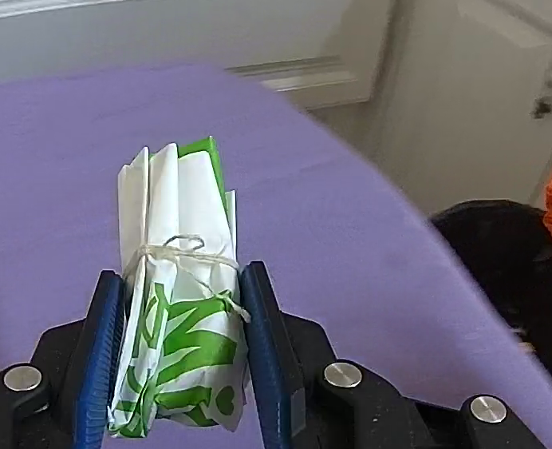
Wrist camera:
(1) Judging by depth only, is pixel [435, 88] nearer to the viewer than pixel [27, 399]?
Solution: No
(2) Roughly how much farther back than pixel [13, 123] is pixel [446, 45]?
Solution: Approximately 401 mm
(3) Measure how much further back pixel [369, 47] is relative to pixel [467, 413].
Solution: Approximately 700 mm
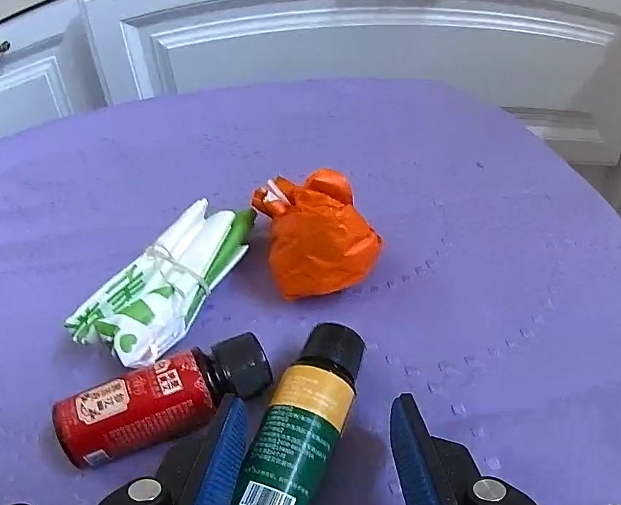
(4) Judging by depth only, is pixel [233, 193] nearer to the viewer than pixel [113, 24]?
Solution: Yes
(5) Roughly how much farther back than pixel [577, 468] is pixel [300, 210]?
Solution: Approximately 53 mm
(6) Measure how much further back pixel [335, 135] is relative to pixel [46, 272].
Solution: Approximately 69 mm
